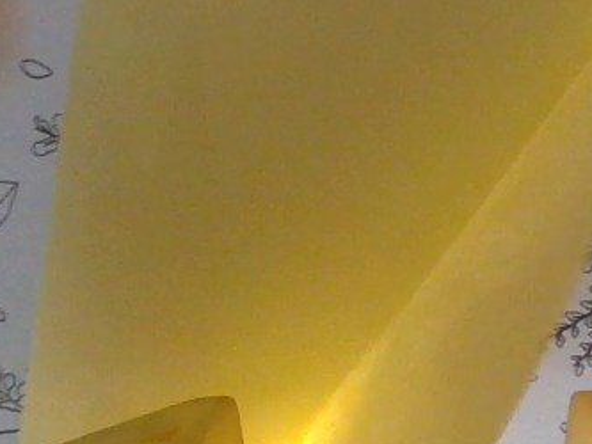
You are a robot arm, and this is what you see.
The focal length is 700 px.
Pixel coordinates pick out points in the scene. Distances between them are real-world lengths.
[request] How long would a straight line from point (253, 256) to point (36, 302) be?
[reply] 0.037 meters.
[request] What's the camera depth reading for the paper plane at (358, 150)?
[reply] 0.107 meters.
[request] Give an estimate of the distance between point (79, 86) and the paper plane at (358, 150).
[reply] 0.044 meters.
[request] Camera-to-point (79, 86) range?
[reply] 0.111 meters.
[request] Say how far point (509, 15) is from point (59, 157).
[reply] 0.073 meters.
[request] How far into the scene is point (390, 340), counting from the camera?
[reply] 0.115 meters.
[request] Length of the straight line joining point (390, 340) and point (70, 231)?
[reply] 0.054 meters.
